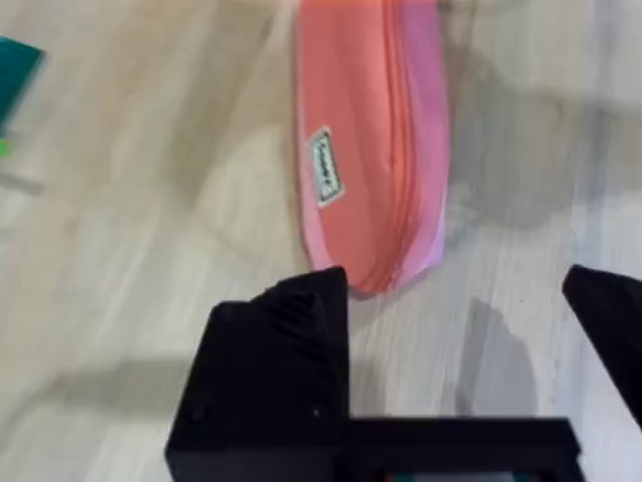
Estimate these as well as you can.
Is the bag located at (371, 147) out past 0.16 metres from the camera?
Yes

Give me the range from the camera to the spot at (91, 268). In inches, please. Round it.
~10 inches

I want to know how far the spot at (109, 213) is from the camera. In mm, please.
~273 millimetres

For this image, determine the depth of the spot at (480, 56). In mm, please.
~347 millimetres

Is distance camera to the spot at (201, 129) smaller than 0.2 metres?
No

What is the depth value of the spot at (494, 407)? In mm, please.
~271 millimetres

